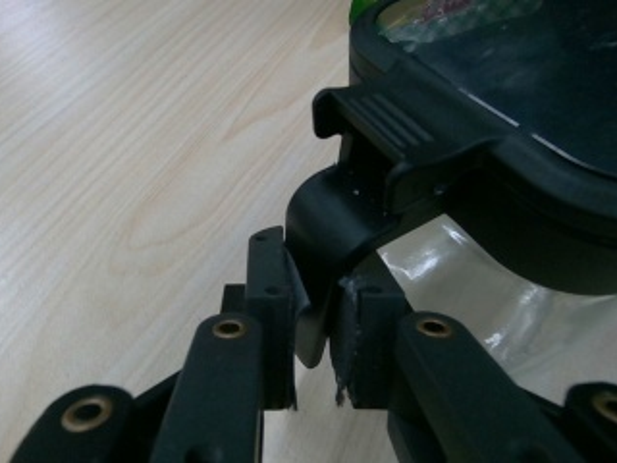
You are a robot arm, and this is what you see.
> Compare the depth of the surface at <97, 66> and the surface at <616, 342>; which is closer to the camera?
the surface at <616, 342>
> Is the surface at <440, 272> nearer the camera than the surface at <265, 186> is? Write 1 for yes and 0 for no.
1
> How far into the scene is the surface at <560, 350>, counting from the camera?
13.3 centimeters
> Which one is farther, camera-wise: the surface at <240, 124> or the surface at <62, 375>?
the surface at <240, 124>
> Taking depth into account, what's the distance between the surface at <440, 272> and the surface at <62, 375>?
13.4 centimeters
